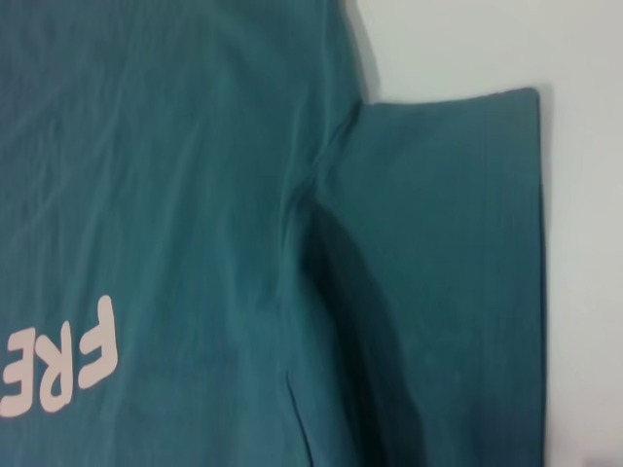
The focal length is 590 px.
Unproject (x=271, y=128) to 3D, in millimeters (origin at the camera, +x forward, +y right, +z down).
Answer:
(305, -24, -55)

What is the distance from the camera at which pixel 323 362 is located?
240mm

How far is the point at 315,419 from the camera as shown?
234 millimetres

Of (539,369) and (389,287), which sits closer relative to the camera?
(539,369)

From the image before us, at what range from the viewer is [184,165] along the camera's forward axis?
1.101ft

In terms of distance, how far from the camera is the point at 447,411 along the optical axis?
0.704 ft

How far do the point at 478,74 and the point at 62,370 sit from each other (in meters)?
0.279

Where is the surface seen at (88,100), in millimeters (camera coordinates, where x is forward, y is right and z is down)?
(415, -160, -94)

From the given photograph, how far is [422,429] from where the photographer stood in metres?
0.217

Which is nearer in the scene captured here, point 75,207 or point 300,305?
point 300,305

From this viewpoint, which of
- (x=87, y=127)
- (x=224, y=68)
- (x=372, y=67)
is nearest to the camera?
(x=372, y=67)

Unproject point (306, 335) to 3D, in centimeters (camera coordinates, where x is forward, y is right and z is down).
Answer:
(24.6, -0.5, 4.1)

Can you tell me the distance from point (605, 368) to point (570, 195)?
2.42 inches

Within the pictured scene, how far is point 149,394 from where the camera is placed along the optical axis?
0.989 ft

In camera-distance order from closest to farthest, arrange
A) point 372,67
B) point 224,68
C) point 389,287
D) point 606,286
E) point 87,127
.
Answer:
1. point 606,286
2. point 389,287
3. point 372,67
4. point 224,68
5. point 87,127

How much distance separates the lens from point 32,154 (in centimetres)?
43.7

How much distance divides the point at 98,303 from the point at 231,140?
0.124m

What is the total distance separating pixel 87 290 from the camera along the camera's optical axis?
1.165 feet

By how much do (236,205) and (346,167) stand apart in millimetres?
65

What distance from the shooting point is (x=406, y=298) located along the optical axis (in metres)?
0.236

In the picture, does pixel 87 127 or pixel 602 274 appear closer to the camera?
pixel 602 274

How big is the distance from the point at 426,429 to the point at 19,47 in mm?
466

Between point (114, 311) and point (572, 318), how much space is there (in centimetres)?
24.1
